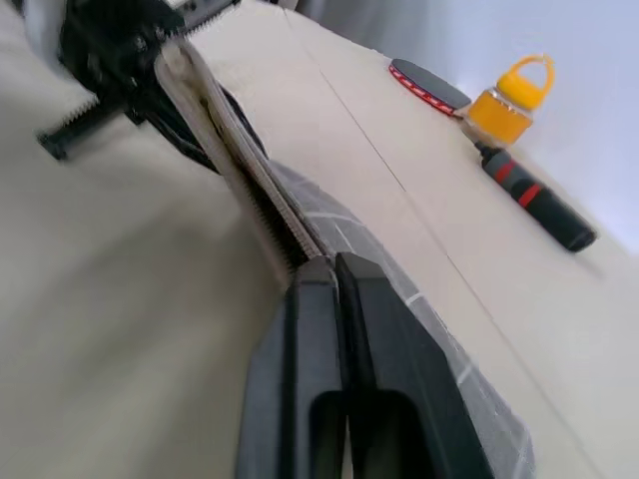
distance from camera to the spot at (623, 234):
0.544 meters
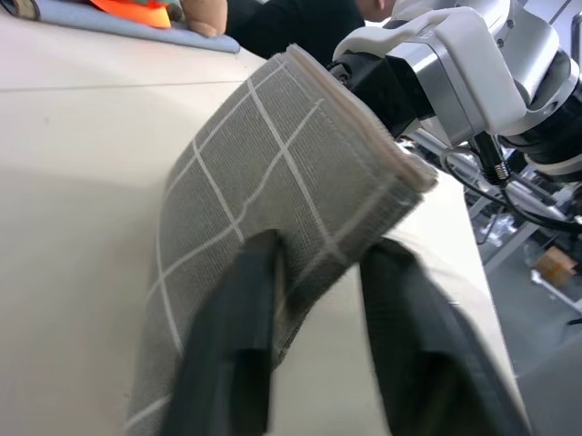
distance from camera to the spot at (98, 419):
0.112 meters
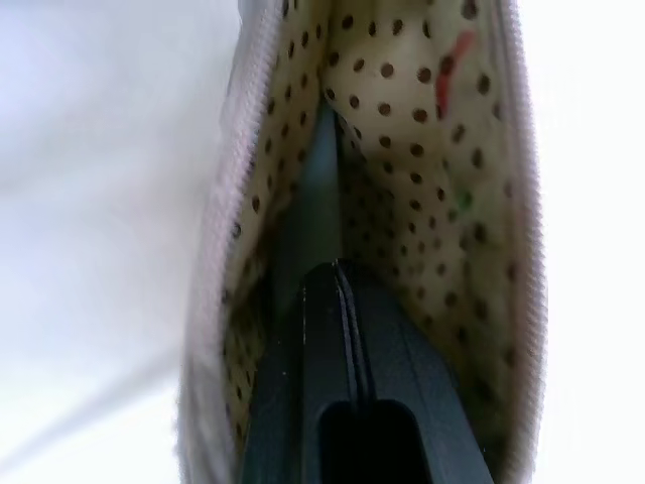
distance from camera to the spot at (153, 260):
0.152 meters
